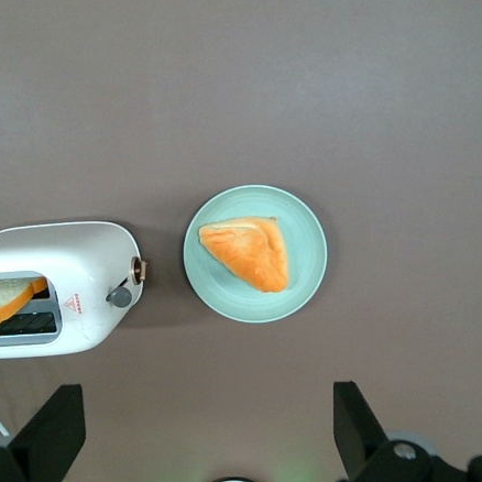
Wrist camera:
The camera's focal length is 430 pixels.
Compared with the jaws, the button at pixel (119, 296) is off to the left.
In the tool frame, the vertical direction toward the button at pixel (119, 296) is down.
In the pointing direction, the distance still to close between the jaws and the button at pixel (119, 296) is 32 cm.
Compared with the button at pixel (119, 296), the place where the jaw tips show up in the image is lower.
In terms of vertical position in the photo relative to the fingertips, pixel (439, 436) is further down.
